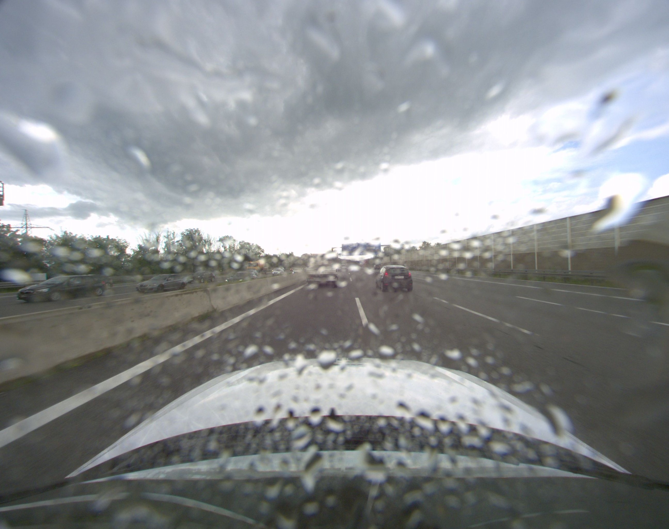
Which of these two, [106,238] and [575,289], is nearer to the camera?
[575,289]

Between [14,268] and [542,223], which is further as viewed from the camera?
[14,268]

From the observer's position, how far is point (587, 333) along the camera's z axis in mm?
5308

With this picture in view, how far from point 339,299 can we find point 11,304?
19833 millimetres

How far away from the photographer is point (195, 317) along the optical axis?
281 inches

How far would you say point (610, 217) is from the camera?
1975 centimetres

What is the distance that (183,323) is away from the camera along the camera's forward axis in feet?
21.7

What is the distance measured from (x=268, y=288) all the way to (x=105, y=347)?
9680 mm

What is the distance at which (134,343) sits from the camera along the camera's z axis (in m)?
5.04

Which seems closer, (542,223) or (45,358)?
(45,358)

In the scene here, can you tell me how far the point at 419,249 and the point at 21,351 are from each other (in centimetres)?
7467

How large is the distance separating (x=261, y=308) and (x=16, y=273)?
71.5 meters

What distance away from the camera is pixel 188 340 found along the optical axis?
5.25 meters

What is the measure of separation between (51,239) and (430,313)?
9363 cm

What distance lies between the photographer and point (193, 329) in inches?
243

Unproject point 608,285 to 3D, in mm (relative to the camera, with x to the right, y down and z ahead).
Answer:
(17354, 1452, 16109)

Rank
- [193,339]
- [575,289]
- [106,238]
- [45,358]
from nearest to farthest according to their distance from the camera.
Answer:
[45,358], [193,339], [575,289], [106,238]

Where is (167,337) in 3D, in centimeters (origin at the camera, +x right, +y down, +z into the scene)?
(-379, 162, 552)

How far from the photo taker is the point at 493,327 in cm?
598

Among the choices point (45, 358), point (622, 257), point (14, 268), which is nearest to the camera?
point (45, 358)

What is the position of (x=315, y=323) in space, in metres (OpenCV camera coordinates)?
(-0.63, 1.57, 6.61)

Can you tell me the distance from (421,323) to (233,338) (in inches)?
176

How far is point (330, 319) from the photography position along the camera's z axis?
23.3ft
